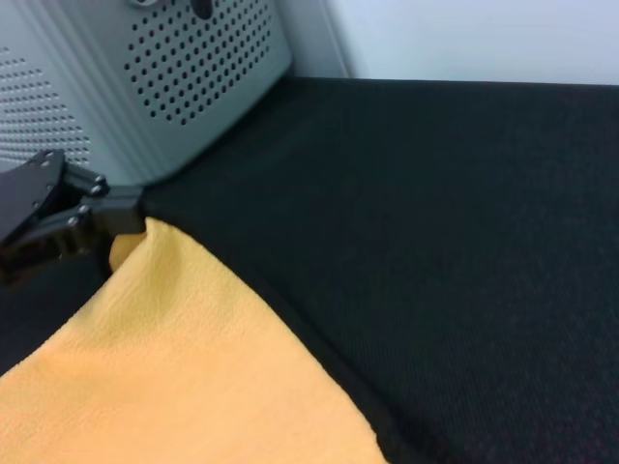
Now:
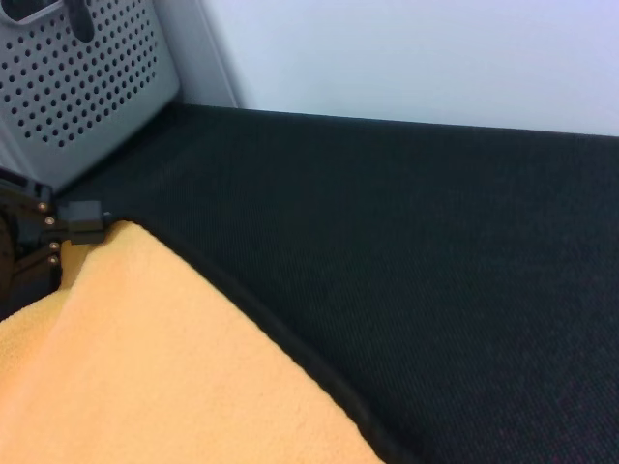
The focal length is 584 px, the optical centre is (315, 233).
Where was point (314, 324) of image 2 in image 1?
[443, 302]
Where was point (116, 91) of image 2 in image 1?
[233, 67]
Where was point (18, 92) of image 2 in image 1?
[144, 72]
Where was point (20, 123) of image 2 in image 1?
[146, 102]
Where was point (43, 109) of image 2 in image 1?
[166, 88]
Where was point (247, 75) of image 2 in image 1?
[359, 44]
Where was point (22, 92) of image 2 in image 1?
[147, 72]
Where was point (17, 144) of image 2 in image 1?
[144, 124]
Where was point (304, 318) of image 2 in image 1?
[431, 295]
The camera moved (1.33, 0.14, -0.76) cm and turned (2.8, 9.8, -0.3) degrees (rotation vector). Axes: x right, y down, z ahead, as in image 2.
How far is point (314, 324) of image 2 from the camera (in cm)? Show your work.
Match in image 1: (443, 302)
Lens distortion: small
Corrected for the turn = (443, 302) rotated by (-2.8, -9.8, 0.3) degrees = (341, 330)
Shift in x = 341 - 314 = 27 px
Pixels from centre = 341 - 315 = 26 px
Depth = (focal length * move right - pixels from centre * move ahead) / shift = (584 * 1.33 - 26 * (-0.76)) / 27 = (776.72 - (-19.76)) / 27 = 796.48 / 27 = 29.5 cm
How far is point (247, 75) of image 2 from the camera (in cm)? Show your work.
Match in image 1: (359, 44)
Lens distortion: small
Corrected for the turn = (359, 44) rotated by (-2.8, -9.8, 0.3) degrees = (260, 75)
Shift in x = 260 - 247 = 13 px
Pixels from centre = 260 - 315 = -55 px
Depth = (focal length * move right - pixels from centre * move ahead) / shift = (584 * 1.33 - (-55) * (-0.76)) / 13 = (776.72 - 41.8) / 13 = 734.92 / 13 = 56.5 cm
